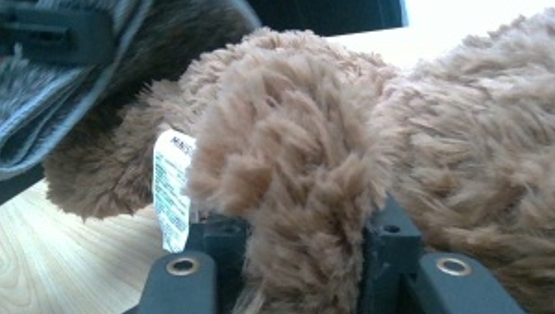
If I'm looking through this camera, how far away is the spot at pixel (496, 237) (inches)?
3.4 inches
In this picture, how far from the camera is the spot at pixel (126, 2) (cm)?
18.0 centimetres
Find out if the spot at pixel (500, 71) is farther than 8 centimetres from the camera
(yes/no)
yes
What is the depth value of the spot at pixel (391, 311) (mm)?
75 millimetres
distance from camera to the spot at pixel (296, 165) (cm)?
8.2 centimetres
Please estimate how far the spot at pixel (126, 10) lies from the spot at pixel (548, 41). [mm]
161 millimetres
